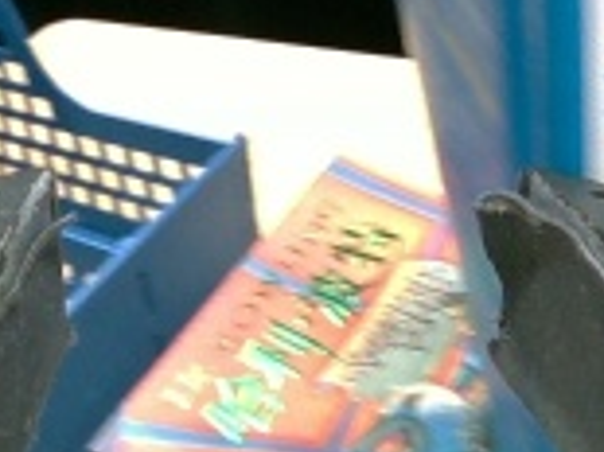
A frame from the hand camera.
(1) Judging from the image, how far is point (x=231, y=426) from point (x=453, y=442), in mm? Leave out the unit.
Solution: 73
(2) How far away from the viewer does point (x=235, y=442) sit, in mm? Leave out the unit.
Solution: 279
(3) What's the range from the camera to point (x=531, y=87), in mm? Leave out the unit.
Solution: 125
